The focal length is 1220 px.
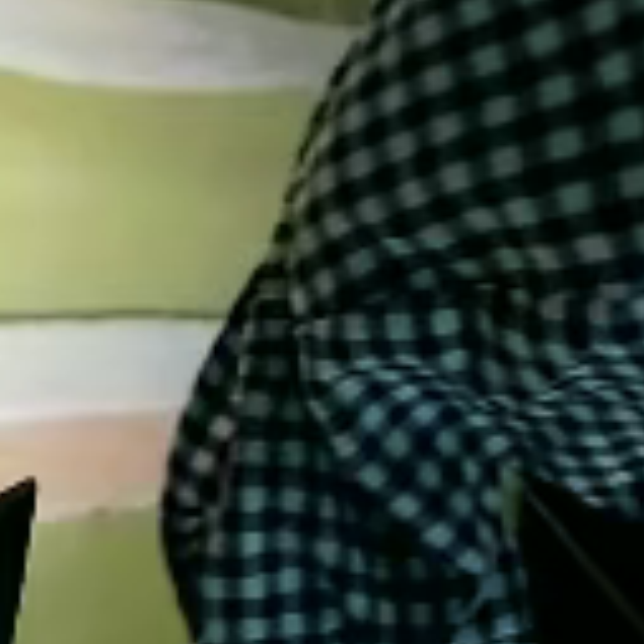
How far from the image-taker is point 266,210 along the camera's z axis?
0.885ft

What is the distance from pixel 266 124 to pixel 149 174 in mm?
32

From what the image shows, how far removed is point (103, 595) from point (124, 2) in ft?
0.406

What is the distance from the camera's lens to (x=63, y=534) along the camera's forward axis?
0.249 metres

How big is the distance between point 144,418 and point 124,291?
2.9 centimetres

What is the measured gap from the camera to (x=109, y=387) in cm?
25.3

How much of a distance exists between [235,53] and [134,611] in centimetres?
12.3

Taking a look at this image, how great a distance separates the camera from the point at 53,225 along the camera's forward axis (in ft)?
0.772

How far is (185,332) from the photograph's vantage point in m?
0.261

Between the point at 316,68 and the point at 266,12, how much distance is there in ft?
0.061

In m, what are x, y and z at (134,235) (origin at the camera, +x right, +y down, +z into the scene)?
(-0.038, -0.018, 0.249)

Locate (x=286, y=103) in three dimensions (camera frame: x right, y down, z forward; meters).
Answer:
(-0.008, -0.048, 0.268)

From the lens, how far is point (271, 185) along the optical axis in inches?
10.60

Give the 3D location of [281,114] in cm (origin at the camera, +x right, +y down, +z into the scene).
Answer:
(-0.9, -4.6, 26.8)

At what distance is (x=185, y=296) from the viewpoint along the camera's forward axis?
0.260 metres

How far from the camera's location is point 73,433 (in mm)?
248

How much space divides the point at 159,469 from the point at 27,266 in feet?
0.187

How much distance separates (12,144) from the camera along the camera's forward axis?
0.739 ft
